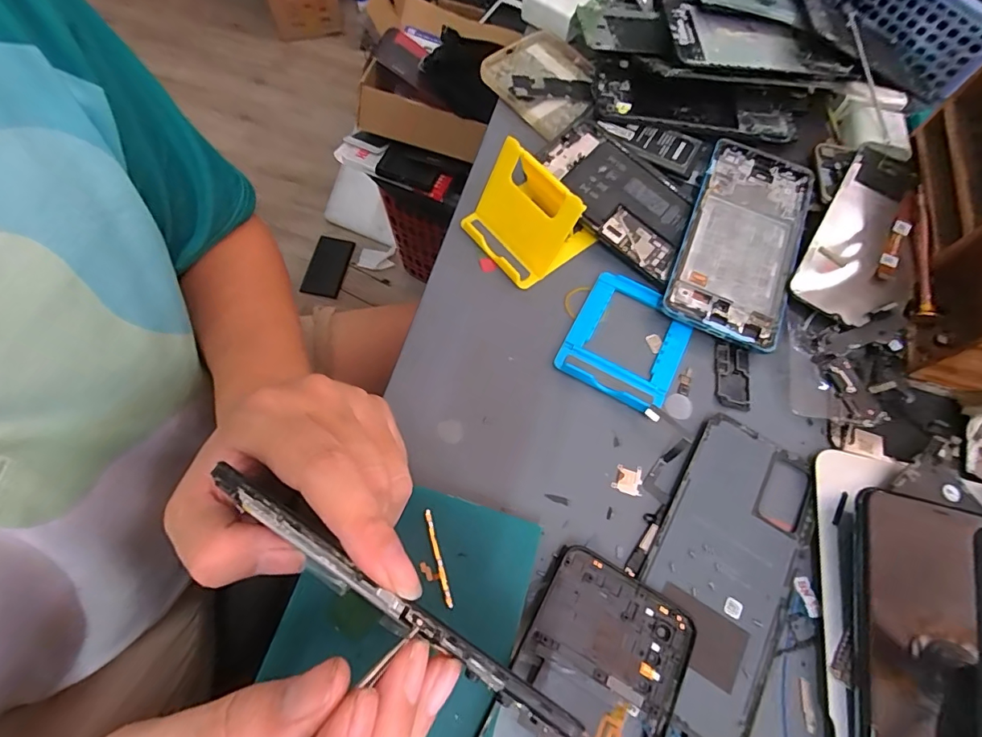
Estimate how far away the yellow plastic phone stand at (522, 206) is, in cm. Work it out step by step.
Opposite edges: (500, 148), (594, 242)
Physical size across the line of sight ≈ 8.6 cm
Apparent size = √((594 - 500)² + (242 - 148)²) = 133 px
Focal length ≈ 470 px
Distance = focal length × physical size / apparent size = 470 × 8.6 / 133 = 30.4 cm
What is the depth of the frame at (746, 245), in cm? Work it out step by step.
Opposite edges: (773, 155), (713, 335)
Physical size across the line of sight ≈ 13.2 cm
Apparent size = √((773 - 713)² + (335 - 155)²) = 190 px
Distance = focal length × physical size / apparent size = 470 × 13.2 / 190 = 32.7 cm
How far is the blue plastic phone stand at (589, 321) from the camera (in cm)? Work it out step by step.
Opposite edges: (575, 317), (678, 371)
Physical size across the line of sight ≈ 7.4 cm
Apparent size = √((678 - 575)² + (371 - 317)²) = 116 px
Distance = focal length × physical size / apparent size = 470 × 7.4 / 116 = 30.0 cm
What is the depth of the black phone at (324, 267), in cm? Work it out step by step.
Opposite edges: (337, 238), (317, 296)
Physical size across the line of sight ≈ 15.7 cm
Apparent size = √((337 - 317)² + (296 - 238)²) = 61 px
Distance = focal length × physical size / apparent size = 470 × 15.7 / 61 = 121.0 cm
